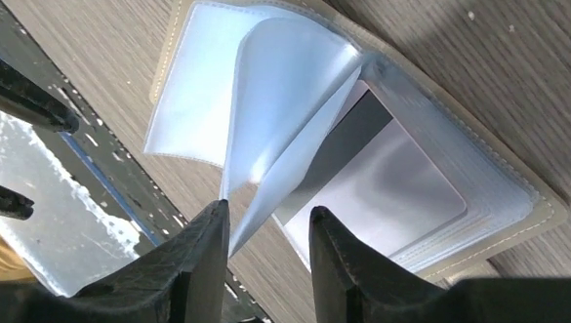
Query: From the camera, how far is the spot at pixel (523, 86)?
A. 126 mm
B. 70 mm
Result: A
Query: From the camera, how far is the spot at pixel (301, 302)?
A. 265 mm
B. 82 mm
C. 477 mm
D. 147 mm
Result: A
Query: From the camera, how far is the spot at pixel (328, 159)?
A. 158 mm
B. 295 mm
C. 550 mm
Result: A
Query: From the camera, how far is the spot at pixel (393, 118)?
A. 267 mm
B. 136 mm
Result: B
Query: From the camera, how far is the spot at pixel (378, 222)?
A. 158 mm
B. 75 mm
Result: A
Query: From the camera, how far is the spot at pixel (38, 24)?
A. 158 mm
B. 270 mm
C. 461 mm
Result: B
